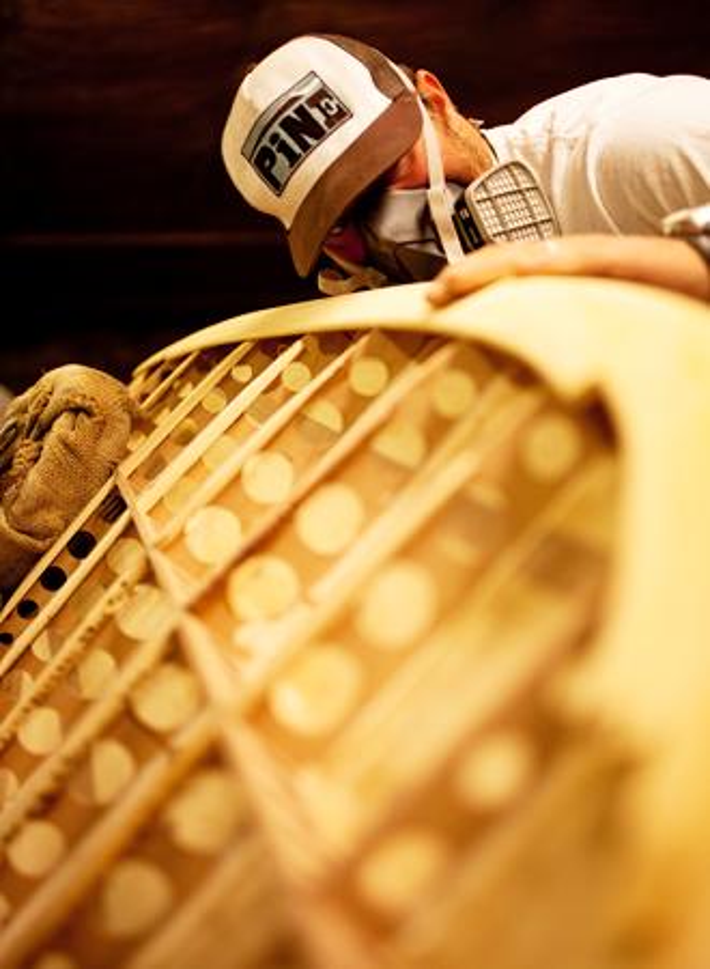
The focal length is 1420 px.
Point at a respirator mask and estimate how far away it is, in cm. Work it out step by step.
Position in the image: (435, 222)
Opposite edges: (319, 274), (541, 188)
Apparent size = √((541 − 319)² + (274 − 188)²) = 238 px
Real size ≈ 20.4 cm
Depth = focal length × real size ÷ apparent size = 1420 × 20.4 ÷ 238 = 121.7 cm
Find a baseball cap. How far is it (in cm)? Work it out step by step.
Position in the image: (317, 134)
Opposite edges: (274, 216), (364, 44)
Apparent size = √((364 − 274)² + (216 − 44)²) = 194 px
Real size ≈ 17.1 cm
Depth = focal length × real size ÷ apparent size = 1420 × 17.1 ÷ 194 = 125.2 cm
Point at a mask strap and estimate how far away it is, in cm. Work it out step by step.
Position in the image: (437, 184)
Opposite edges: (396, 65), (455, 261)
Apparent size = √((455 − 396)² + (261 − 65)²) = 205 px
Real size ≈ 17.5 cm
Depth = focal length × real size ÷ apparent size = 1420 × 17.5 ÷ 205 = 121.2 cm
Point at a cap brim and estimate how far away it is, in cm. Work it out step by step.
Position in the image: (351, 177)
Opposite edges: (291, 257), (416, 95)
Apparent size = √((416 − 291)² + (257 − 95)²) = 205 px
Real size ≈ 17.7 cm
Depth = focal length × real size ÷ apparent size = 1420 × 17.7 ÷ 205 = 122.6 cm
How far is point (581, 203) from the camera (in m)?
1.209
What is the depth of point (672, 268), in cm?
95.6
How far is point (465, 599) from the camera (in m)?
0.793
